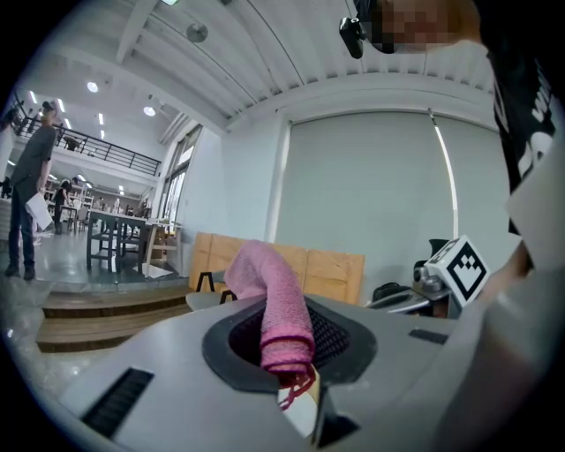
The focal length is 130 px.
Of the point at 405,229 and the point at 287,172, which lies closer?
the point at 405,229

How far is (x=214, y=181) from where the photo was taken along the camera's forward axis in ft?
6.10

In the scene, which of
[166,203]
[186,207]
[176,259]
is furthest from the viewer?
[166,203]

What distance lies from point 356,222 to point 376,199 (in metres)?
0.28

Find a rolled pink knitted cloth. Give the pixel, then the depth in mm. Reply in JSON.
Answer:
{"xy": [275, 296], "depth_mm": 82}

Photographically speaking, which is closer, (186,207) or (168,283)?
(168,283)

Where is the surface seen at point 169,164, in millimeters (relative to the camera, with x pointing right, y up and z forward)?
(-5061, 2750, 4529)

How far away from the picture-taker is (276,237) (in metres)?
1.38

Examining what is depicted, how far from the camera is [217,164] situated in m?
1.90

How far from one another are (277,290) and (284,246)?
1.01 m

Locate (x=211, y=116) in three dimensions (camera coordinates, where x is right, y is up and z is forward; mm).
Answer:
(-1147, 1743, 1602)

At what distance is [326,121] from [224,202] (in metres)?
1.64

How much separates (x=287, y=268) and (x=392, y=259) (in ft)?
3.98

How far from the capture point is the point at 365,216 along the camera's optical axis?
40.63 inches

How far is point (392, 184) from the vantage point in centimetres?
94.4

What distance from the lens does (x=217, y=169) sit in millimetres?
1874

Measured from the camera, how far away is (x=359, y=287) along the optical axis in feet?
2.58

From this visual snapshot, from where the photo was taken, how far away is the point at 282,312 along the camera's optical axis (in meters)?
0.07
